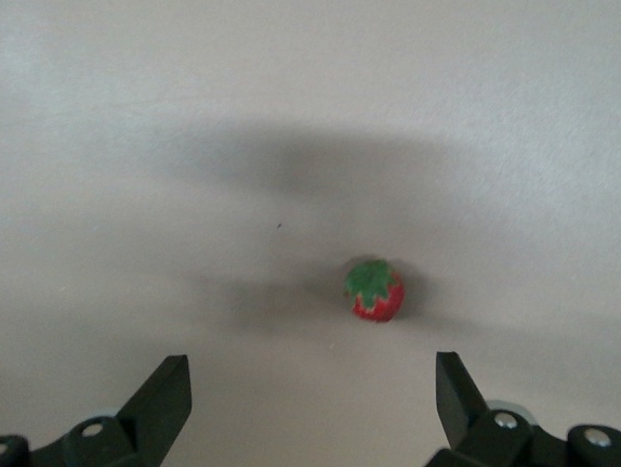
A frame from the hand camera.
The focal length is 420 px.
### to point at the strawberry how must the gripper move in left right and up down
Tell me briefly.
1.1 inches right and 0.6 inches up to line up with the strawberry.

### 3 inches forward along the gripper axis — would that still leave it short of the strawberry?
no

